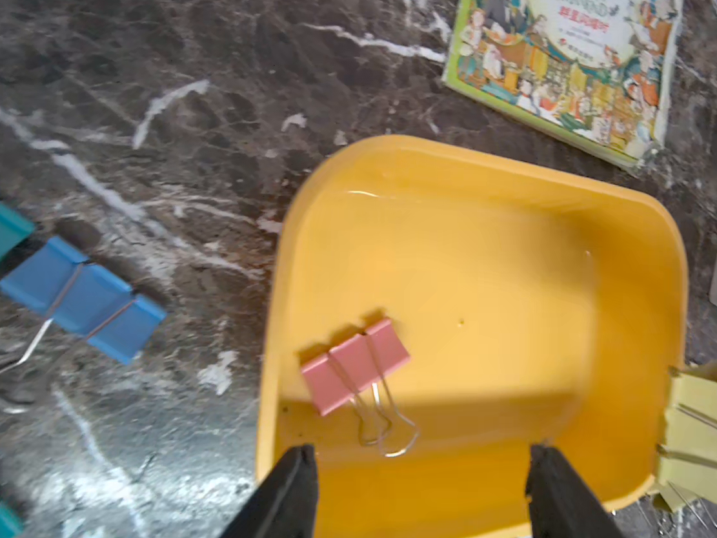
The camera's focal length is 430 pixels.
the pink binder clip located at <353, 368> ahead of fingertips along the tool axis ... 3.9 inches
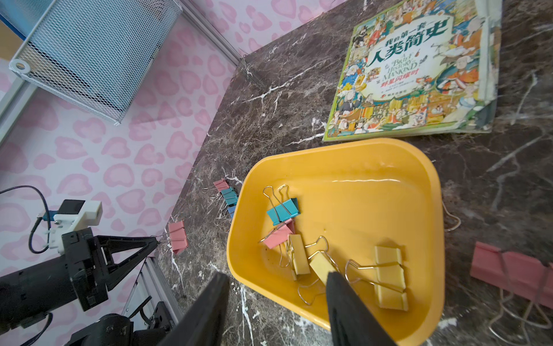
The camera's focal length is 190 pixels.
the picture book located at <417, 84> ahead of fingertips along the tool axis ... 8.0 inches
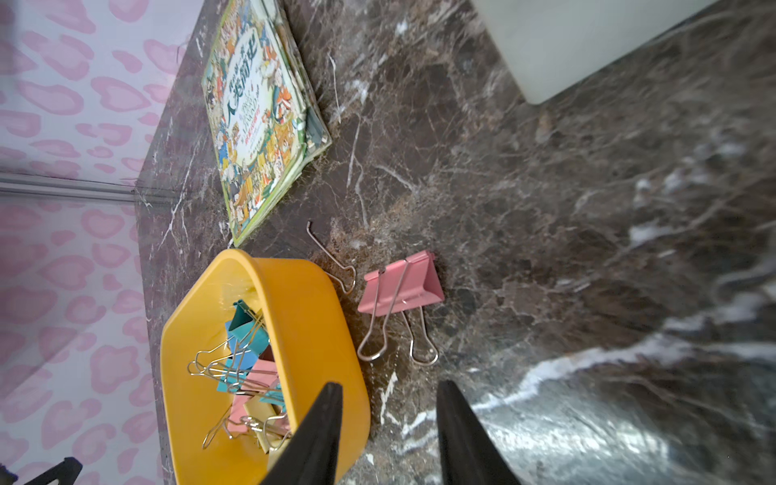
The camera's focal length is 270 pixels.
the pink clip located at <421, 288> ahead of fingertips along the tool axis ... 2.1 inches
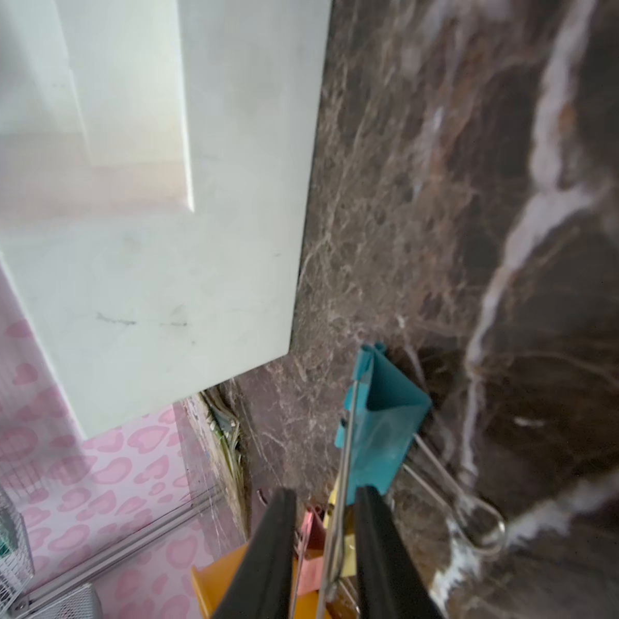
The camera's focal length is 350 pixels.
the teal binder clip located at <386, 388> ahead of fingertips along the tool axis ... 1.0 inches
